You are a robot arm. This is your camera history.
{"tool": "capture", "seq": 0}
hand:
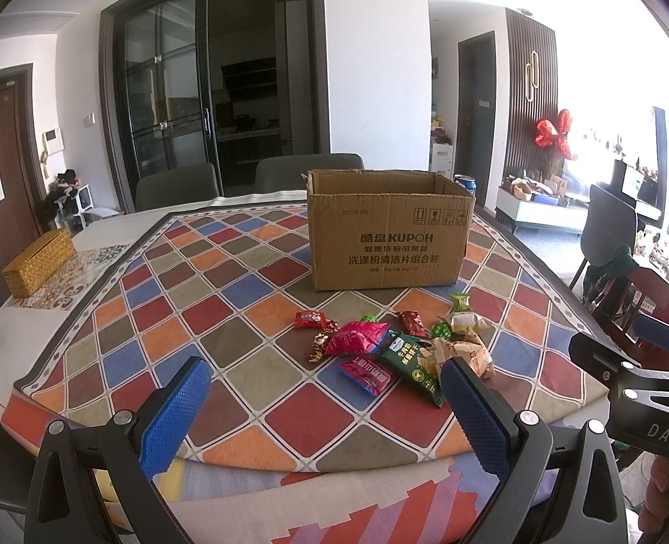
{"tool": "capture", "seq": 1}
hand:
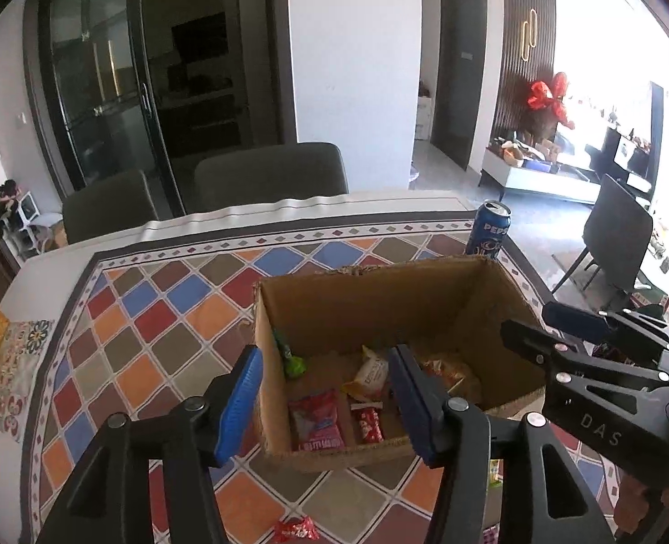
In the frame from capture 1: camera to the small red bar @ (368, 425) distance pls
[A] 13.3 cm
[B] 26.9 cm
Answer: [B]
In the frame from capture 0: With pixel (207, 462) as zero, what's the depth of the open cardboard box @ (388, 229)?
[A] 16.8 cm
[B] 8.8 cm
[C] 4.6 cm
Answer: [A]
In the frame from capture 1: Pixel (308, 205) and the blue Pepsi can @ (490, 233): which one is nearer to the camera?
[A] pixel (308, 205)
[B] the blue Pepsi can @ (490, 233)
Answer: [B]
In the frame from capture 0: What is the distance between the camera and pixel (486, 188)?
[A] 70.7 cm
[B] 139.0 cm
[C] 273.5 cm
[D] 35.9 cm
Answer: [C]
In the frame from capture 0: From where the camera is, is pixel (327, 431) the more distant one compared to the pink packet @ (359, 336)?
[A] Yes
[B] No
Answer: [B]
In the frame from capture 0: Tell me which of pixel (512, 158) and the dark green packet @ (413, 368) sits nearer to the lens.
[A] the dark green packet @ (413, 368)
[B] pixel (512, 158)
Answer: [A]
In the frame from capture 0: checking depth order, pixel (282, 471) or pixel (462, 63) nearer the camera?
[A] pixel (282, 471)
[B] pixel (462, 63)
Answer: [A]
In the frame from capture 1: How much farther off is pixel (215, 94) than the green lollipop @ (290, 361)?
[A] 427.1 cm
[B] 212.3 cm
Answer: [B]
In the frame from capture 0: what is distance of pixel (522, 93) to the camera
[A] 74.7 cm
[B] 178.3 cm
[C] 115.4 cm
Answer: [B]
